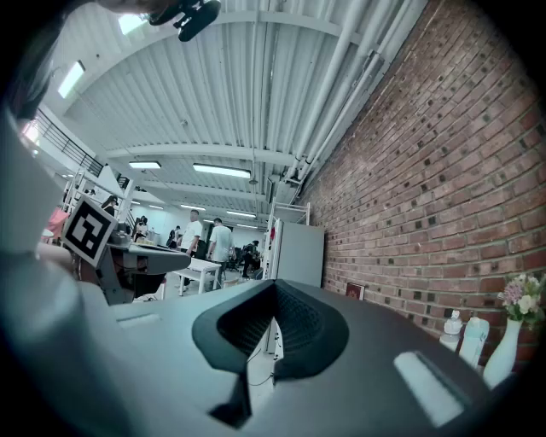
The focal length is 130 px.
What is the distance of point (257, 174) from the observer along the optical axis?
9.902 ft

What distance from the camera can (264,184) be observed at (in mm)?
3421

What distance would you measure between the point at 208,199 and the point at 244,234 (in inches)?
71.93

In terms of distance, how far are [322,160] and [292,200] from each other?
4.653 feet

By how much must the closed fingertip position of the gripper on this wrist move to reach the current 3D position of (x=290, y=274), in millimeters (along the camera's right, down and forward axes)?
(165, 545, 1128)

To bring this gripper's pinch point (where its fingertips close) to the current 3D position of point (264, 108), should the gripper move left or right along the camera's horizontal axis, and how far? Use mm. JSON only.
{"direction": "left", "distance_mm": 142}

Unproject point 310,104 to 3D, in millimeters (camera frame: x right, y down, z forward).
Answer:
(443, -1402, 1295)

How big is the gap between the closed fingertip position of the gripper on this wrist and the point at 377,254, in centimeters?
91.8

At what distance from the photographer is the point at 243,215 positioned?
174.78 inches

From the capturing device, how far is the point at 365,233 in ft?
2.756

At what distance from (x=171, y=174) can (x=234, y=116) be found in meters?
3.225

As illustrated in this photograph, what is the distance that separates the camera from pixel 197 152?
210.4 centimetres

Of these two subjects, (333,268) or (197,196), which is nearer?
(333,268)

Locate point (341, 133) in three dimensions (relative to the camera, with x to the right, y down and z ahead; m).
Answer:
(0.791, -0.973, 1.273)

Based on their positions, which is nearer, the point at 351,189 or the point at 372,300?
the point at 372,300

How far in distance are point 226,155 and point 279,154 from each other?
38.53 inches

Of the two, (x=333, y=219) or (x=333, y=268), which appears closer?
(x=333, y=268)

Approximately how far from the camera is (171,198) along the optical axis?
4.465m

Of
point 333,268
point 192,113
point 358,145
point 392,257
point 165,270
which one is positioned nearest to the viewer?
point 165,270

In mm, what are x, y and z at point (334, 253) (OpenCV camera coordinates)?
(612, 384, 1219)

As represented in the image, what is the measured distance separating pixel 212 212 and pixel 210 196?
2.506ft

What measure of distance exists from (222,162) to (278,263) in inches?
99.12

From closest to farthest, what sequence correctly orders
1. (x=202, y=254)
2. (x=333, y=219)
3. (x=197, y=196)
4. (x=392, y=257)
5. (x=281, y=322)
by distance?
1. (x=281, y=322)
2. (x=392, y=257)
3. (x=333, y=219)
4. (x=202, y=254)
5. (x=197, y=196)

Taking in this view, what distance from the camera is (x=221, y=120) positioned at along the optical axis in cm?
167.5

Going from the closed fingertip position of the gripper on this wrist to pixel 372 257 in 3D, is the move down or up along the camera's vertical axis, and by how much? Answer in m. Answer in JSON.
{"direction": "down", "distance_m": 0.231}

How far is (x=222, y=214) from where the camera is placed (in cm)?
466.6

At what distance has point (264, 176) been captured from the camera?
3.075 m
